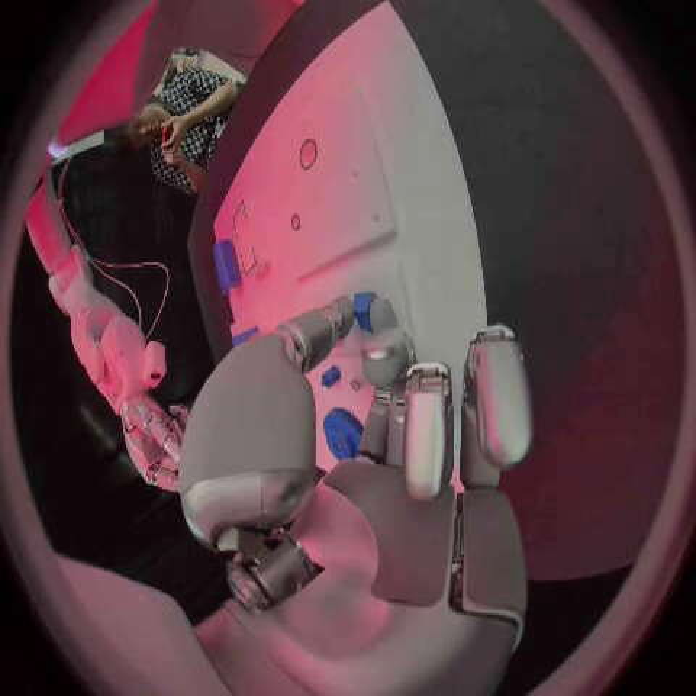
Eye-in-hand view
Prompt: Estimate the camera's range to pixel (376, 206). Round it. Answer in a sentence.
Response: Pixel (376, 206) is at a depth of 12 centimeters.

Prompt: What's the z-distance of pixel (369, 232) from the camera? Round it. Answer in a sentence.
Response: The camera is separated from pixel (369, 232) by 13 centimeters.

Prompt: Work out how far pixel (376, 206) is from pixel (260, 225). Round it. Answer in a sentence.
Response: The 3D distance between pixel (376, 206) and pixel (260, 225) comes to 15 centimeters.

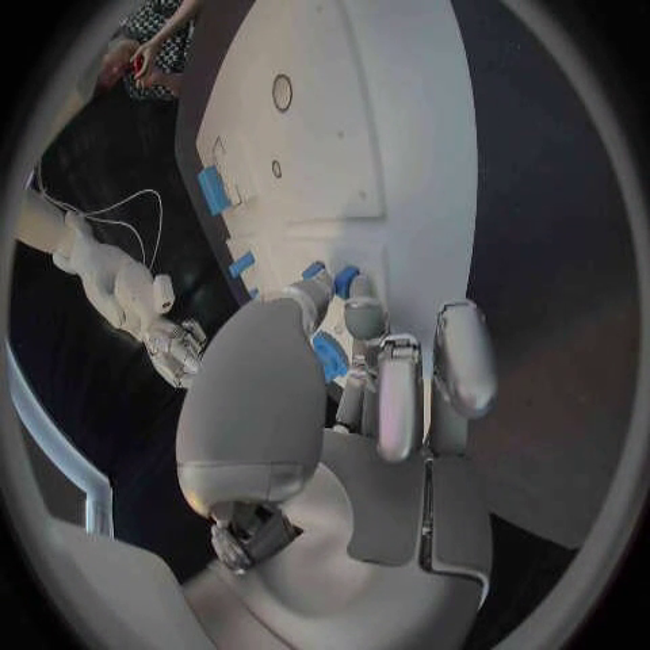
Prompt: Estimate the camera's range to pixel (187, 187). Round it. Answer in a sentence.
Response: Pixel (187, 187) is at a depth of 42 centimeters.

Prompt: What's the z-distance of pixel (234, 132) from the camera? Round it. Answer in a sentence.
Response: The camera is separated from pixel (234, 132) by 13 centimeters.

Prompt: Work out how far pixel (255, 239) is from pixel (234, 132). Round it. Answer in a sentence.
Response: The 3D distance between pixel (255, 239) and pixel (234, 132) comes to 11 centimeters.

